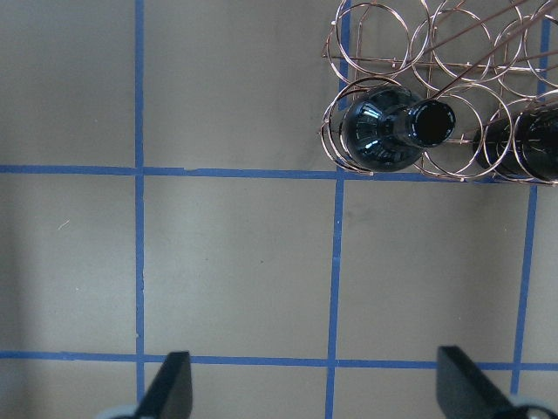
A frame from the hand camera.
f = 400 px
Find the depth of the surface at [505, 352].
about 51.4 centimetres
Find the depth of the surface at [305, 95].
about 48.1 centimetres
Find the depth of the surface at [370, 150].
about 32.0 centimetres
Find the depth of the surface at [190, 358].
about 51.6 centimetres
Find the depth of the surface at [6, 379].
about 51.9 centimetres
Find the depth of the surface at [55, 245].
about 50.0 centimetres
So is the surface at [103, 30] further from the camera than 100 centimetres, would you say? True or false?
false
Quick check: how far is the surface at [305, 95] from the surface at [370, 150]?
about 18.8 centimetres
